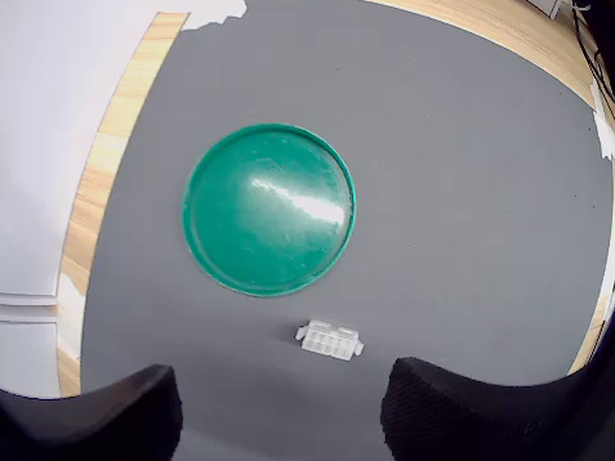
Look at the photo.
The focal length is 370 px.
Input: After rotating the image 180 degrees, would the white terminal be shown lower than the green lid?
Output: no
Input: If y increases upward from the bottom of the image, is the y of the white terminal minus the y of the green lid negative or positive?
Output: negative
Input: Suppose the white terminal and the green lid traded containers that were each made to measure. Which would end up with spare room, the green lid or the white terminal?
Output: the white terminal
